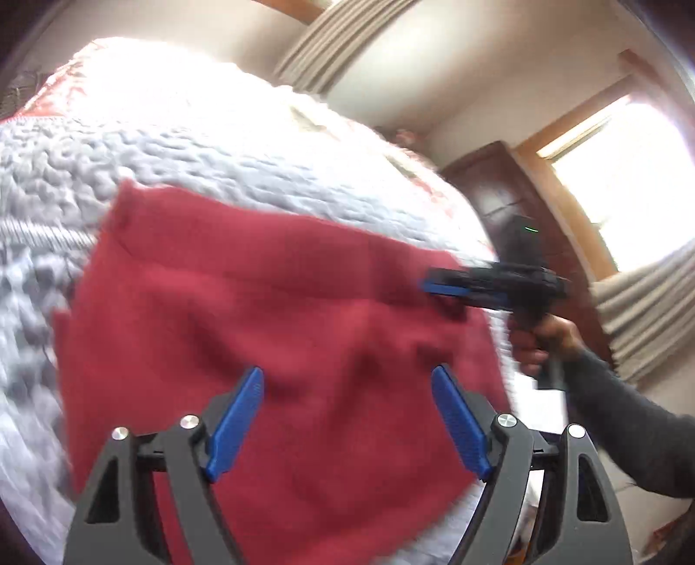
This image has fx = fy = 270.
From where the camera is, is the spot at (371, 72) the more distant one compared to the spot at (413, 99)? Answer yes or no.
no
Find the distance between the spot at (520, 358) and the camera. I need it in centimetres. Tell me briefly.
About 24.7 cm.
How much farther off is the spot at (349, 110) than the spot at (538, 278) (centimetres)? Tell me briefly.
Looks like 121.1 cm.
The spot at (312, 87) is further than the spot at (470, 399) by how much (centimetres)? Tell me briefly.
Looks like 104.8 cm.
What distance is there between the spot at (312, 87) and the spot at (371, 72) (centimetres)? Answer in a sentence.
I'd say 38.6 cm.
